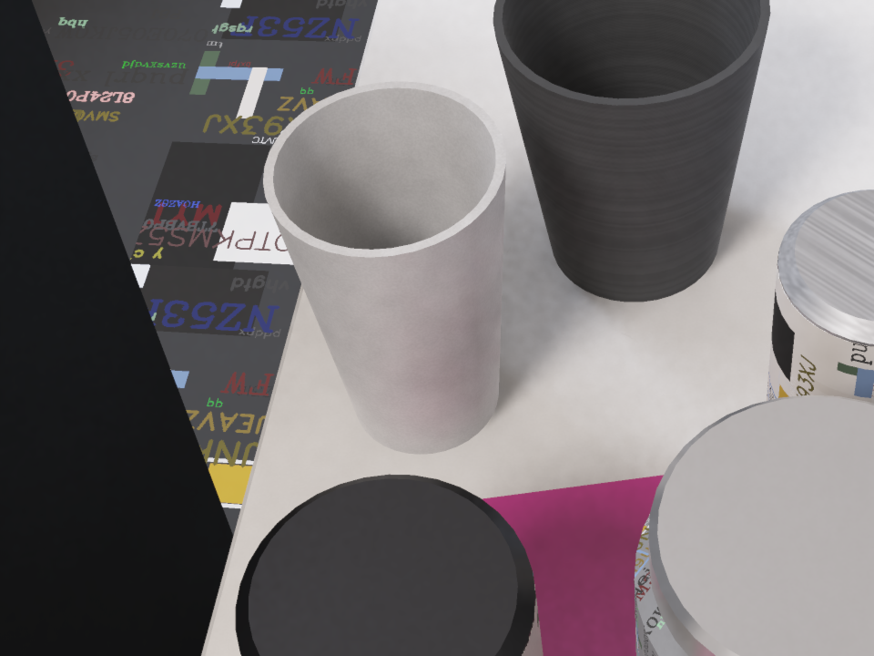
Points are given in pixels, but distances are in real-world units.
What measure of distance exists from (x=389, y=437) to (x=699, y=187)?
0.133 meters

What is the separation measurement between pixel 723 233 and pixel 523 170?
83 mm

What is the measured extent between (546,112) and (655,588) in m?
0.201

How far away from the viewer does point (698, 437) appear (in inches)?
15.03

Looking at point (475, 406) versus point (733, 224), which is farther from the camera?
point (733, 224)

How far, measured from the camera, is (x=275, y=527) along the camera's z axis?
42.1 cm

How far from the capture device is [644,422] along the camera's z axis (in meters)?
0.562

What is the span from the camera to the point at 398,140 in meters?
0.527

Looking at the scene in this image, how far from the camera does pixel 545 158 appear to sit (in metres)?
0.546

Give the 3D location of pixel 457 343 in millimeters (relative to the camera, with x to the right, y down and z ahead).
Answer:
(6, 5, 515)

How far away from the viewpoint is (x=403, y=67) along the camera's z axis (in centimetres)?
68.7

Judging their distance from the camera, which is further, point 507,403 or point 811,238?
point 507,403

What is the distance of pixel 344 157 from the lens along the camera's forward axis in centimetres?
52.6

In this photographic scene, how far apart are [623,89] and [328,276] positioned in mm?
169

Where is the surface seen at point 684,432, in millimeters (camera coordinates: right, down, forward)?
(83, 35, 558)

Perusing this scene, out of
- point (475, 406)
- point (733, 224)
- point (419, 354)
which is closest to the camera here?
point (419, 354)

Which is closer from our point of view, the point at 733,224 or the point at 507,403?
the point at 507,403

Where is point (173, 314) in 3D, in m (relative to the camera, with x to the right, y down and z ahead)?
(-0.230, -0.012, 1.445)

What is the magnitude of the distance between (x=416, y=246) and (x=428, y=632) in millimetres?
122

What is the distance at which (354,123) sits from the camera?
52.0 cm

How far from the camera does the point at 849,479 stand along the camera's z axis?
0.370 metres

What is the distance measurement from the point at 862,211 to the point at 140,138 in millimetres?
1236

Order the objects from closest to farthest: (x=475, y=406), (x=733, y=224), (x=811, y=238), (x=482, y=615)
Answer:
(x=482, y=615), (x=811, y=238), (x=475, y=406), (x=733, y=224)
